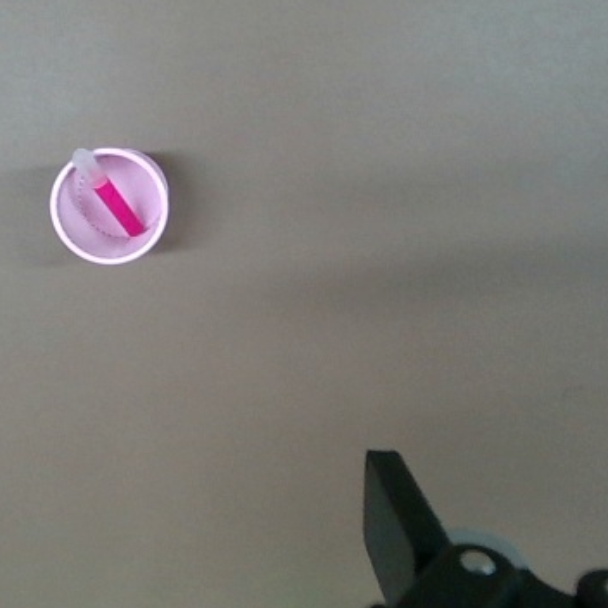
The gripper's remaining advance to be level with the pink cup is 42.9 cm.
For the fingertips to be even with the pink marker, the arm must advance 34.3 cm.
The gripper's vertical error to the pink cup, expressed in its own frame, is 3.2 cm up.
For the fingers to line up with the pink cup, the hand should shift 9.7 cm left.
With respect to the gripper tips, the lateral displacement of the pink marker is 8.3 cm left.
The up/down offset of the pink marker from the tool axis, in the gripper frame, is 9.0 cm up.
